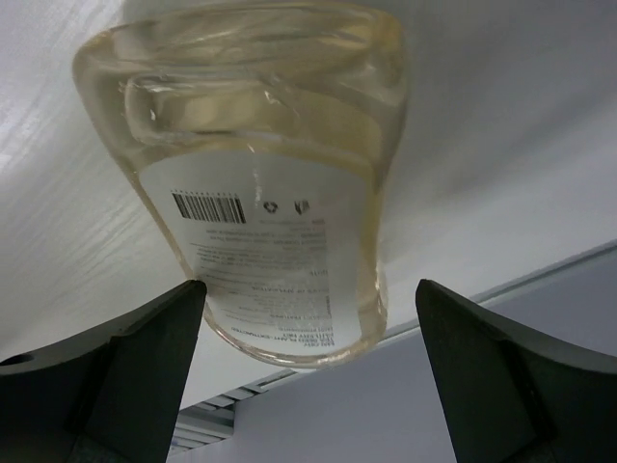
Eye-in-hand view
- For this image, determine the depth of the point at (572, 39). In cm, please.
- The point at (572, 39) sits about 12.7 centimetres away.
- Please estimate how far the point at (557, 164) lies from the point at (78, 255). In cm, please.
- It's about 24.3 centimetres.
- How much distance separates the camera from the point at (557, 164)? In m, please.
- Looks like 0.169 metres.
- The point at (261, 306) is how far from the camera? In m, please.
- I'd say 0.149 metres.
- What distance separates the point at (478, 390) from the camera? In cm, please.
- It's roughly 9.1 centimetres from the lens.
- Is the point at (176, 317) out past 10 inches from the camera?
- no
